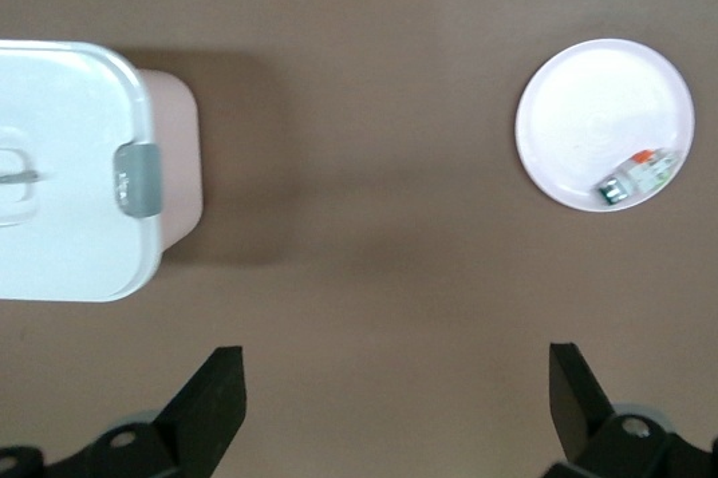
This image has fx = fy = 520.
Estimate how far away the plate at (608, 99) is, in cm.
55.2
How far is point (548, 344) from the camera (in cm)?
61.2
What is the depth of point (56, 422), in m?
0.680
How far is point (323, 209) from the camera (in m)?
0.607
